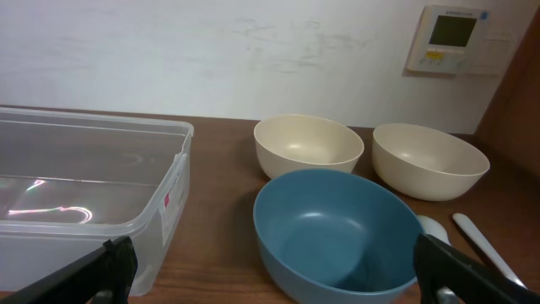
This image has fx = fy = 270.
how far is the blue bowl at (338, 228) in front of gripper along the direction its pointing
Answer: 19.1 centimetres
Do we move right or left to line up with the blue bowl?
Answer: right
How far must I translate sideways so my jaws align with the container at (94, 168)?
Answer: 23.7 centimetres to the left
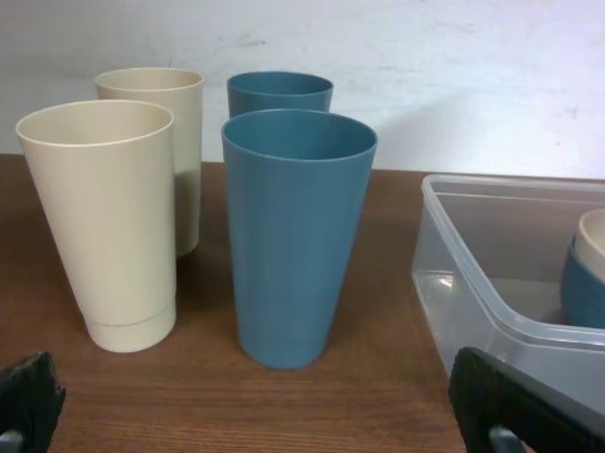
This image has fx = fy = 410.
how far is the blue bowl at (599, 308) in front of gripper along the direction its pointing
Answer: 16.2 centimetres
Do we move right or left to line up with the blue bowl at (599, 308)?
Answer: right
How far must I translate sideways so my jaws align with the container at (498, 222)?
Answer: 21.4 centimetres to the right
